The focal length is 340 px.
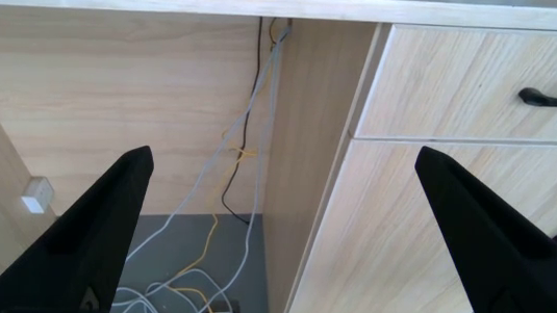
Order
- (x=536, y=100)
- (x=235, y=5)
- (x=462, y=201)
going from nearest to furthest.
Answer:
(x=462, y=201)
(x=235, y=5)
(x=536, y=100)

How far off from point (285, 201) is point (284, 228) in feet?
0.20

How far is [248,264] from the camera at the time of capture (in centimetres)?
111.3

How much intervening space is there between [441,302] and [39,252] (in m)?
0.83

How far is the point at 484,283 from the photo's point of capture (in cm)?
9.6

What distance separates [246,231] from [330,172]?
80.4cm

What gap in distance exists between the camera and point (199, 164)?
3.505ft

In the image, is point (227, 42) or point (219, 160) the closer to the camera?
point (227, 42)

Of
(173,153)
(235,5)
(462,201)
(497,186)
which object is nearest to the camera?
(462,201)

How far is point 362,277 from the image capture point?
0.63 meters

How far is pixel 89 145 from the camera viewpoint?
0.98 meters

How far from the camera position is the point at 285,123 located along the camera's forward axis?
29.49 inches

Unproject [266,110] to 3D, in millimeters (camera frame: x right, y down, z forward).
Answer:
(-32, -119, 945)

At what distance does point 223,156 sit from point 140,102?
11.12 inches

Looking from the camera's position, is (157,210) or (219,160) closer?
(219,160)

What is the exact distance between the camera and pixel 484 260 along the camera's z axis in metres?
0.10

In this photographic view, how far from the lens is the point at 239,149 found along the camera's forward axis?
1035mm

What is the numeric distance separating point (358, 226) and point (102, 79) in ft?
2.32

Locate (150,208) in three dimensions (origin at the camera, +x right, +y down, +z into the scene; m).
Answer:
(-0.443, 0.184, 1.192)

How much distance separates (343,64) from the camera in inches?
15.71

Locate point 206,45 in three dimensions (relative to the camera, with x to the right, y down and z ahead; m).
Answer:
(-0.165, -0.254, 0.814)

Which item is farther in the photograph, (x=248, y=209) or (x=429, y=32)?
(x=248, y=209)

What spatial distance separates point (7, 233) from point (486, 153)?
3.664 ft
